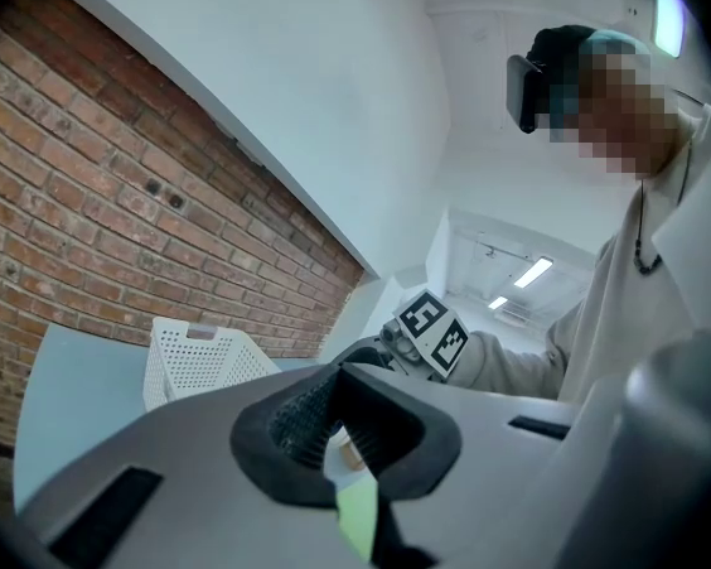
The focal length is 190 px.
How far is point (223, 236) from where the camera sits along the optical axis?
494 mm

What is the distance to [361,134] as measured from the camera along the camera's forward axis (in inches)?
23.84

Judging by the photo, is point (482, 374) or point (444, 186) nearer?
point (482, 374)

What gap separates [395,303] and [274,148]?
1330 mm

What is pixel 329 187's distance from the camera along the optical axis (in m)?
0.596

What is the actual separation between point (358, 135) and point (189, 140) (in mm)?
564

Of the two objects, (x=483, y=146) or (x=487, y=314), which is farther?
(x=487, y=314)

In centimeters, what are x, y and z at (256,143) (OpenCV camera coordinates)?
(-24.0, -34.9, 35.9)

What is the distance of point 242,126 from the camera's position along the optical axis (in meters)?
0.307

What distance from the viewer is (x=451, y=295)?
6417mm

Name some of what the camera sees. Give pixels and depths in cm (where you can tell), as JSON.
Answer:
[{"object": "basket", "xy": [194, 358], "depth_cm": 37.0}, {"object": "brick wall", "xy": [101, 218]}]

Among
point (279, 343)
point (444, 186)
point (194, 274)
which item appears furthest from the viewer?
point (444, 186)

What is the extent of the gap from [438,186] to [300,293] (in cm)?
138.3

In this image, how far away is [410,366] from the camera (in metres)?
0.233

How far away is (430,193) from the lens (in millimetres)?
1316

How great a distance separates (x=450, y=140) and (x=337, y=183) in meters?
1.666

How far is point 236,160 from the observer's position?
0.424m

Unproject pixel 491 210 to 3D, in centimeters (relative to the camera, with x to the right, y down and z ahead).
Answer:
(100.6, -53.0, 118.7)
